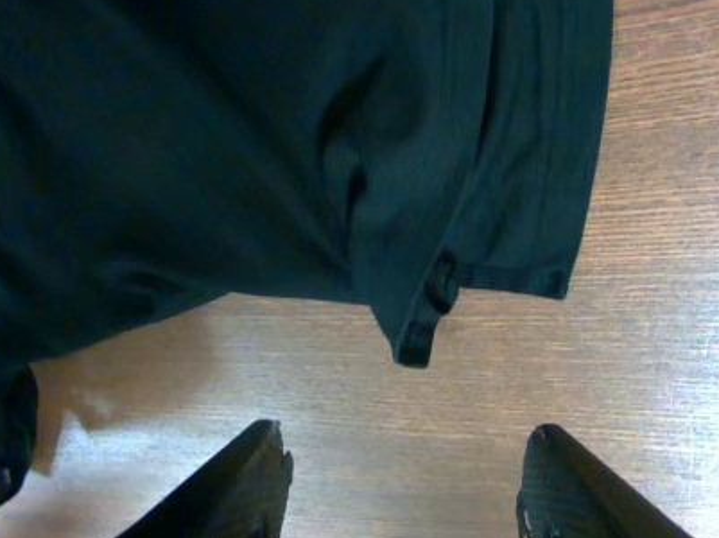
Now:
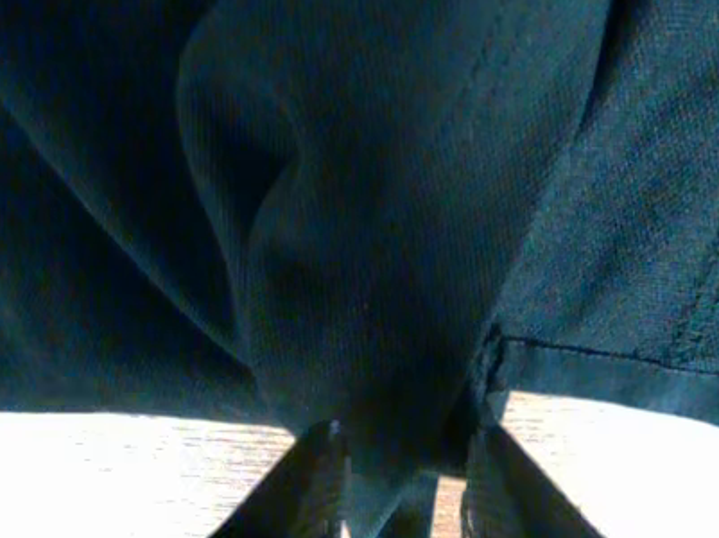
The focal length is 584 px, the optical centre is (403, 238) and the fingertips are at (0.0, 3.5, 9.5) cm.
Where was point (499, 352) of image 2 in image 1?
[453, 266]
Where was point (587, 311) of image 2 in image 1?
[492, 250]
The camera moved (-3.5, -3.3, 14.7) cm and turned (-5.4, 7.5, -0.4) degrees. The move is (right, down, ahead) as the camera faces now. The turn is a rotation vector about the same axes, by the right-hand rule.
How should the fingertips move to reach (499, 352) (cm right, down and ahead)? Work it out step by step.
Match in image 1: (453, 266)
Lens distortion: small
Corrected for the turn = (453, 266) rotated by (5.4, -7.5, 0.4) degrees = (376, 211)
Parallax in y = 211 - 352 = -141 px
Pixels from centre = 211 - 238 = -27 px
Depth = (focal length * move down - pixels from centre * move ahead) / parallax = (584 * (-3.3) - (-27) * 14.7) / (-141) = (-1927.2 - (-396.9)) / (-141) = -1530.3 / (-141) = 10.9 cm
Right of the camera = (x - centre x) * depth / focal length = (499 - 403) * 10.9 / 584 = 1.8 cm
Down from the camera = (y - centre y) * depth / focal length = (352 - 238) * 10.9 / 584 = 2.1 cm
From the fingertips = (right, down, depth) - fingertips = (1.8, 2.1, 10.9) - (0.0, 3.5, 9.5) = (1.8, -1.4, 1.4) cm
Between the fingers? no
